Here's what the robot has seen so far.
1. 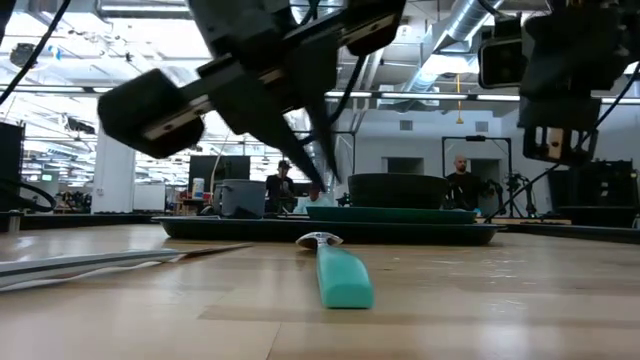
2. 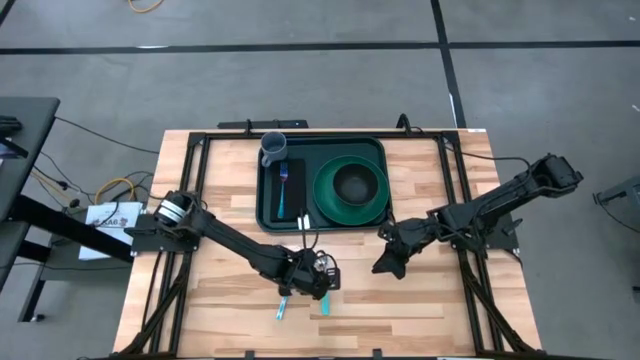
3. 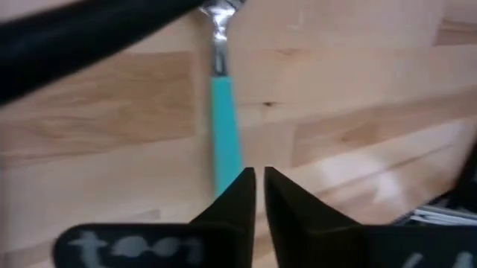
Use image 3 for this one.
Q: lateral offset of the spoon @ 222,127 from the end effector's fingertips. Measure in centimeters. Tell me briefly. 2.1 centimetres left, more or less.
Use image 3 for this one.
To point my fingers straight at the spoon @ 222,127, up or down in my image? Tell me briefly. Up from the camera's view.
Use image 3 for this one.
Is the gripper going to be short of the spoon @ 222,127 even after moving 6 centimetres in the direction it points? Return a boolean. false
